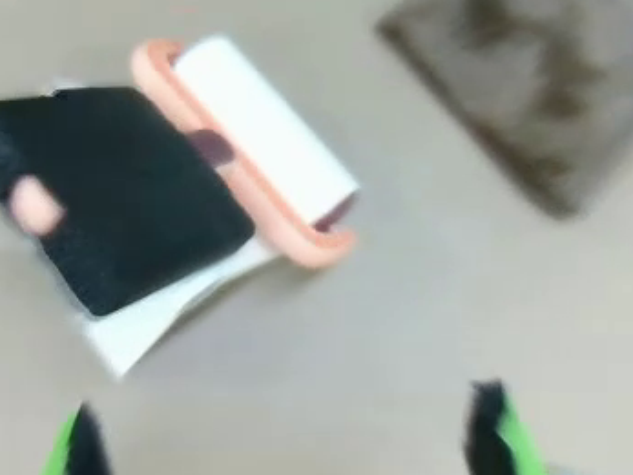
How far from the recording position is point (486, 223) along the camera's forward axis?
363mm

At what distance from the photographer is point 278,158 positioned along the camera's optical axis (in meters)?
0.30

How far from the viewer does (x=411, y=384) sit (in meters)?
0.34

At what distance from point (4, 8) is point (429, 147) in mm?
270

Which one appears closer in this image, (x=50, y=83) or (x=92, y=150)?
(x=92, y=150)

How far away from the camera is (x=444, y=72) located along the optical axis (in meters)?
0.37

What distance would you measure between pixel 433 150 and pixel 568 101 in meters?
0.09

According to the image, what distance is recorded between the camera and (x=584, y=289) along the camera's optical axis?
36.2 centimetres

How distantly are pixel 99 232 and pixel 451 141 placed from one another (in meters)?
0.24

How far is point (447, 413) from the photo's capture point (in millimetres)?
340

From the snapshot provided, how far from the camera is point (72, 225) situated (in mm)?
183

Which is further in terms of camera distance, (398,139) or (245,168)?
(398,139)

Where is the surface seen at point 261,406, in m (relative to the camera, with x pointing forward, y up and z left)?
(0.330, -0.086, 0.027)

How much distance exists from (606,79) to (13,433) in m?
0.40

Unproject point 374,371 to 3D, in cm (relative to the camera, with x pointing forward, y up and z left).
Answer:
(34.0, -7.0, -3.1)

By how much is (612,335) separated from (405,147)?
0.16 m

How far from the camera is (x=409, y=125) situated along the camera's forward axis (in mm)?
370

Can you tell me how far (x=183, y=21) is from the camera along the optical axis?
36.8 cm

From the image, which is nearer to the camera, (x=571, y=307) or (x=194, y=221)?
(x=194, y=221)

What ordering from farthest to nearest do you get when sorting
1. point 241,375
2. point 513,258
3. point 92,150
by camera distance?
point 513,258
point 241,375
point 92,150

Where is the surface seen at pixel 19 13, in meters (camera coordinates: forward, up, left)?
(0.359, 0.136, 0.179)

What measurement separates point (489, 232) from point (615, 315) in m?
0.09

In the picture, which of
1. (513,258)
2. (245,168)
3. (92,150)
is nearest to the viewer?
(92,150)
